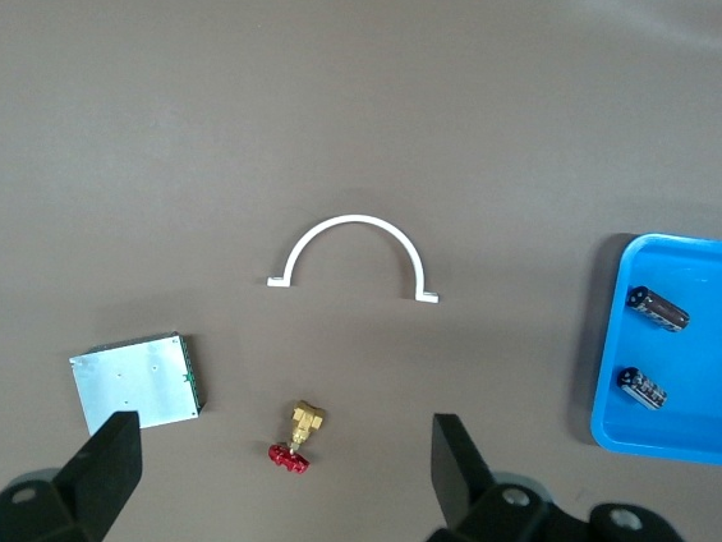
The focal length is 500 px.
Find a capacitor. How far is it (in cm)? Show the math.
Pixel: (643, 299)
Endpoints: (631, 292), (685, 326)
Size in the image = sqrt((685 - 631)^2 + (326 - 292)^2) = 64 px
Real size: about 7.0 cm
Distance = focal length * real size / size in the image = 500 * 7.0 / 64 = 54.7 cm
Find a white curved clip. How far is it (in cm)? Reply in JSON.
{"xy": [422, 295], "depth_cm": 57.1}
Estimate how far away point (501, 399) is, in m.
0.609
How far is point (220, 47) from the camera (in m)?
0.570
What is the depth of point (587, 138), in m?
0.583
